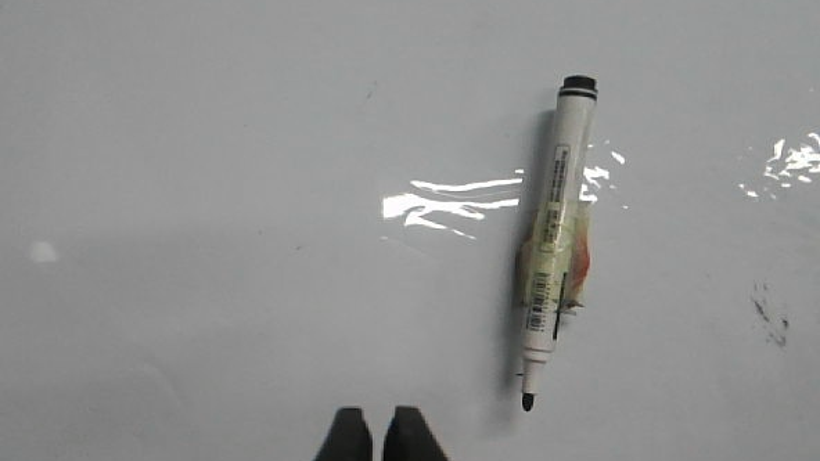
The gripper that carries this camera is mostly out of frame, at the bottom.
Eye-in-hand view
Operator: Checking alignment with the marker: does the arm go left or right? Answer in a sentence.
Robot: With the gripper as reference, the marker sits to the right.
Operator: The marker — depth? Roughly is fine. Answer in a sentence.
Robot: From where the picture was taken, the marker is about 11 inches away.
